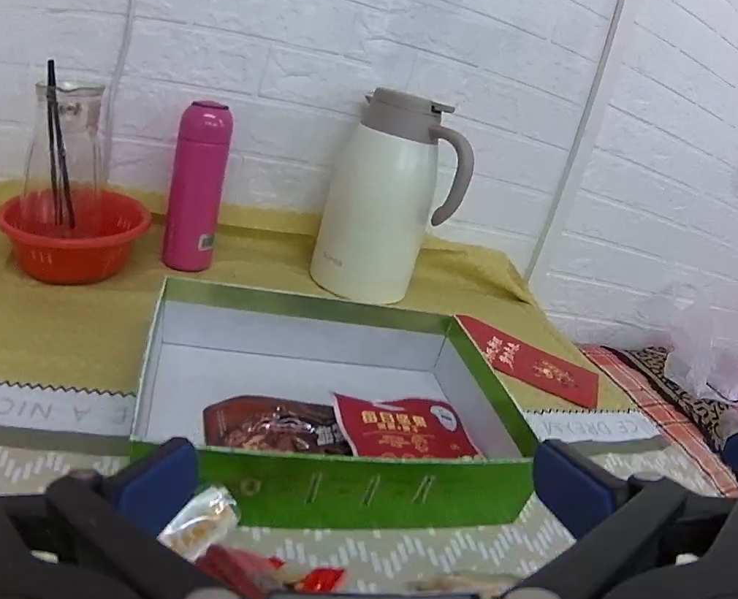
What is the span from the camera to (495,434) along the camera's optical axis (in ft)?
1.40

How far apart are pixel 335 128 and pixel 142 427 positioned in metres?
0.49

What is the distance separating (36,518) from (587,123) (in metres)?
0.86

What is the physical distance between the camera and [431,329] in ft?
1.73

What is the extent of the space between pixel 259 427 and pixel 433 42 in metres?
0.54

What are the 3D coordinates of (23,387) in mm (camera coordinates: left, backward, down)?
(273, -364, 68)

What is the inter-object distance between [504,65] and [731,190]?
0.61 metres

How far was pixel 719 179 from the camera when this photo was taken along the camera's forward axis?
0.91 metres

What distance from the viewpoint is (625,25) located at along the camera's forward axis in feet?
2.31

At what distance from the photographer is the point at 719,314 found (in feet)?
3.58

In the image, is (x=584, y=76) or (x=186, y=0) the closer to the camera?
(x=186, y=0)

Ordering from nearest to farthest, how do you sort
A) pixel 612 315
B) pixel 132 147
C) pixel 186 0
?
pixel 186 0 < pixel 132 147 < pixel 612 315

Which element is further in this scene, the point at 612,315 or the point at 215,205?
the point at 612,315

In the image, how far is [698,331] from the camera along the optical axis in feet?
2.89

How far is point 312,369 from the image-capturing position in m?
0.50

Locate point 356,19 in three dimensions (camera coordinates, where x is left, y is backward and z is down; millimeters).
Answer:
(16, -625, -355)

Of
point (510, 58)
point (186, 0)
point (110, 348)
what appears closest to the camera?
point (110, 348)

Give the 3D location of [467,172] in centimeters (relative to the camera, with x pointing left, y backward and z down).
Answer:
(-11.1, -59.9, -14.4)

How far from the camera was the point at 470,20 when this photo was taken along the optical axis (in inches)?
25.97

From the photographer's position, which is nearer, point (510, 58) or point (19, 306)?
point (19, 306)

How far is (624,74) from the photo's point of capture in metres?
0.75

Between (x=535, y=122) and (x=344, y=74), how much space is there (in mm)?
298

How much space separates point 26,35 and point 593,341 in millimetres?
1070
